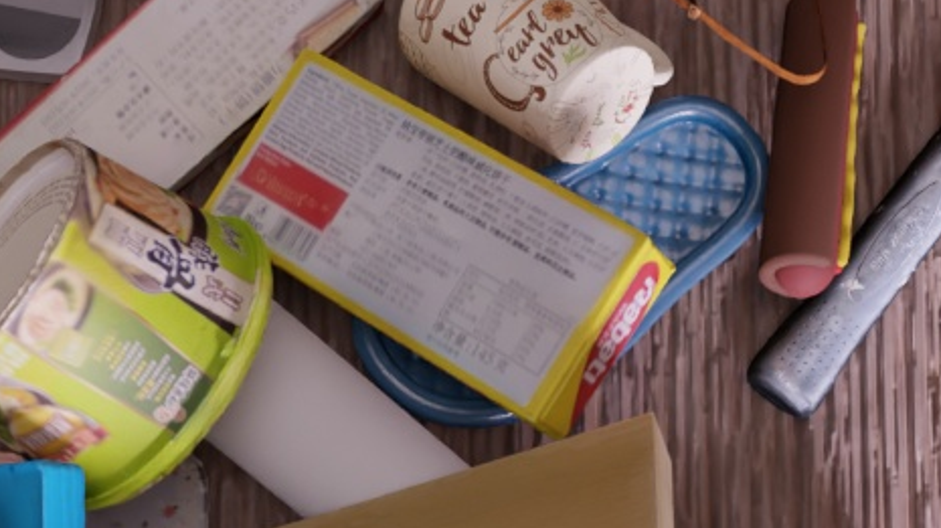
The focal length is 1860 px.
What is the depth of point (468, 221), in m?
0.79
